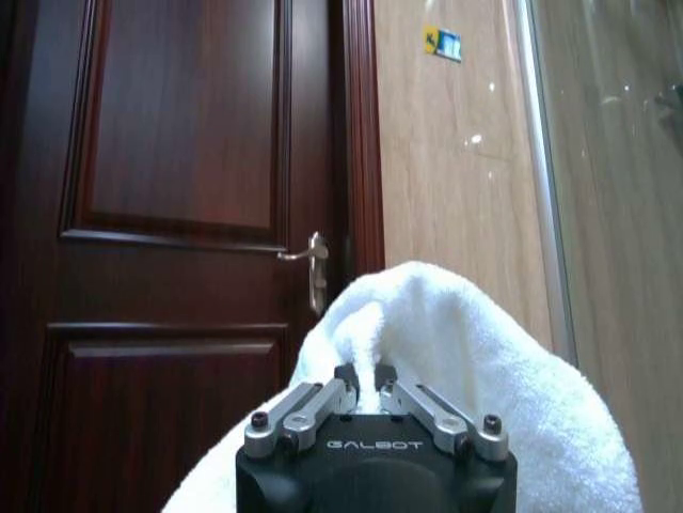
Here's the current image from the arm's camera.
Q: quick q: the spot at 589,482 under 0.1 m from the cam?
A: No
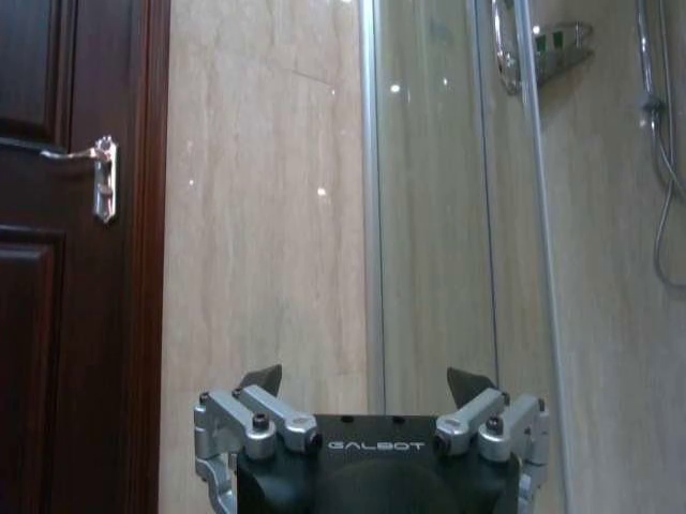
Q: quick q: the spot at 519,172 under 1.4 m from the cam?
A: Yes
